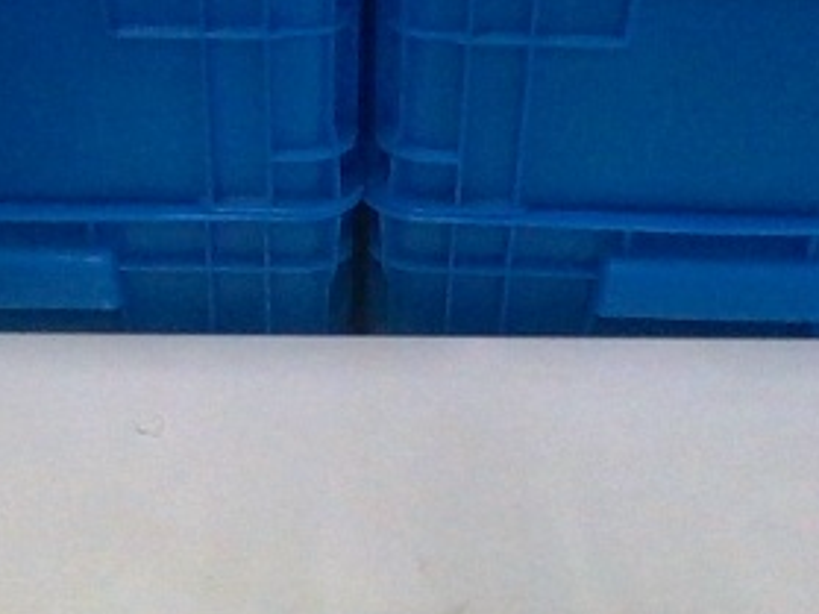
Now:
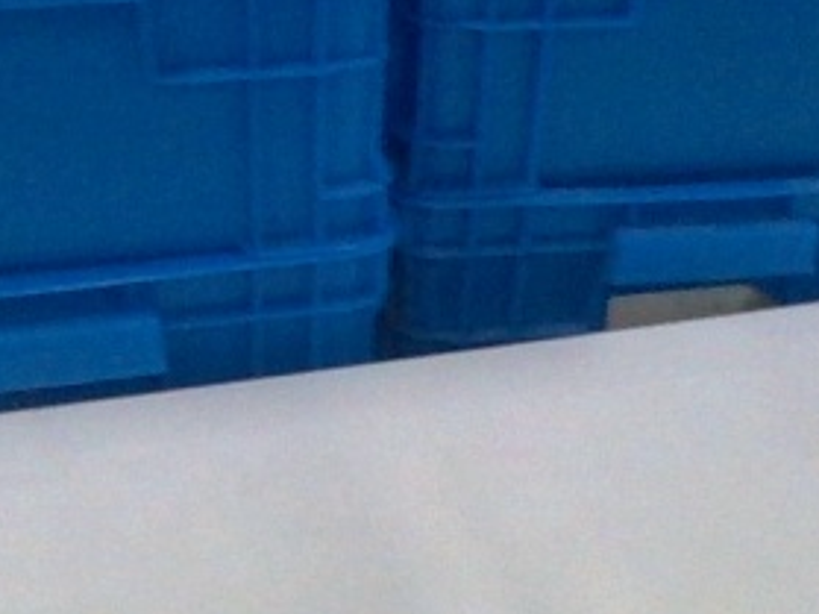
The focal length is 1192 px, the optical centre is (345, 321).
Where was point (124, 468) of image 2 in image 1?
[809, 400]
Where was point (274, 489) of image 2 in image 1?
out of view
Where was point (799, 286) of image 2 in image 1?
out of view
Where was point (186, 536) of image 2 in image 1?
out of view
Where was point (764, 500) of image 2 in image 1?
out of view
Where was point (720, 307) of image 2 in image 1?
out of view
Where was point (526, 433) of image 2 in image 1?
out of view
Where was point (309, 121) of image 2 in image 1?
out of view
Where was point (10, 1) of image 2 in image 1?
out of view
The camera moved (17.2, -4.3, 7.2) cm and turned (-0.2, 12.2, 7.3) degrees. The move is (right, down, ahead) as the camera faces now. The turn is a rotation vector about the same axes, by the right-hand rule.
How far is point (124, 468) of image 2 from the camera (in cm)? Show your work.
Match in image 1: (809, 400)
Lens distortion: small
Corrected for the turn = (809, 400) rotated by (0.2, -12.2, -7.3) degrees = (541, 351)
Disparity in x = 541 − 124 = 417 px
Pixels from centre = 541 − 345 = 196 px
Depth = (focal length × move right − pixels from centre × move ahead) / disparity = (1192 × 17.2 − 196 × 7.2) / 417 = (20502.4 − 1411.2) / 417 = 19091.2 / 417 = 45.8 cm
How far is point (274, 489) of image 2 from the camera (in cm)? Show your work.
Match in image 1: out of view, so can't triangulate
Estimated depth ≈ 44.6 cm
